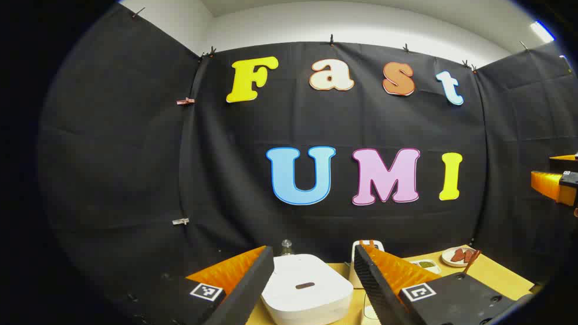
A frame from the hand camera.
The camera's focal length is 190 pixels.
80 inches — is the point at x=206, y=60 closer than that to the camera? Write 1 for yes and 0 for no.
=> 1
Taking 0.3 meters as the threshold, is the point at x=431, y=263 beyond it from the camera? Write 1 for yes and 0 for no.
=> 1
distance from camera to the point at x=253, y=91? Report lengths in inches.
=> 37.6 inches
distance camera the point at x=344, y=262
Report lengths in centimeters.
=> 79.3 centimeters
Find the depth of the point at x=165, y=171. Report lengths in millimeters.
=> 819 millimeters
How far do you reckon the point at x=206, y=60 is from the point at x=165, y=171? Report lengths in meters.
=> 0.859 meters
